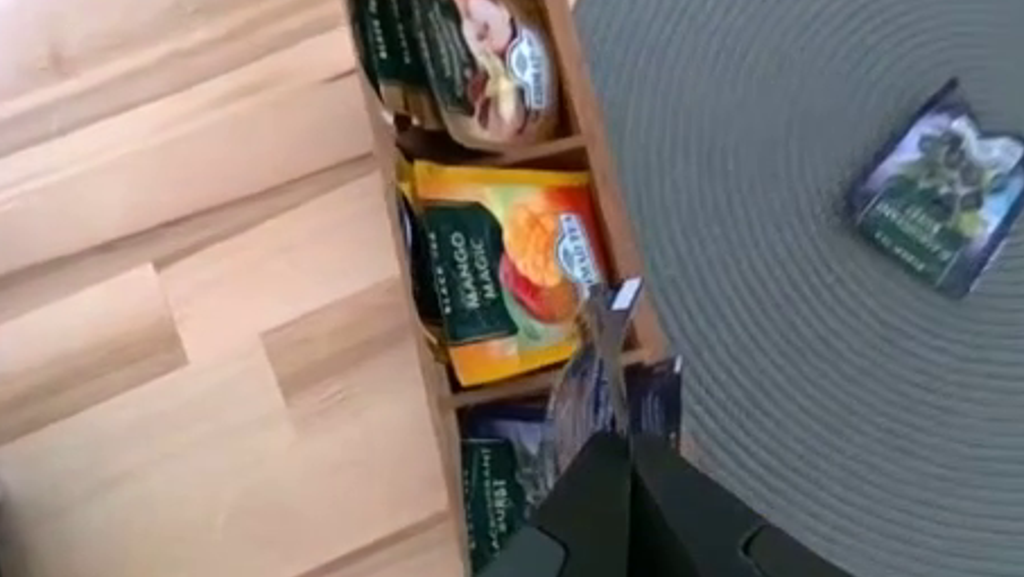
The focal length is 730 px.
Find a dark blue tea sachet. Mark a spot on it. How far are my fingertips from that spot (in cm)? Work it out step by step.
Where the fingertips would meet: pixel (627, 472), depth ≈ 11.0 cm
Dark blue tea sachet: pixel (948, 186), depth ≈ 29.0 cm
Forward = object depth − fingertip depth = 29.0 − 11.0 = 18.0 cm
Right of the fingertips ≈ 14.5 cm
Down from the fingertips ≈ -8.2 cm
Distance = √(forward² + right² + down²) = √(18.0² + 14.5² + (-8.2)²) = 24.5 cm
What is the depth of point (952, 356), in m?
0.290
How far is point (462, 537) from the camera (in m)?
0.228
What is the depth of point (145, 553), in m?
0.275
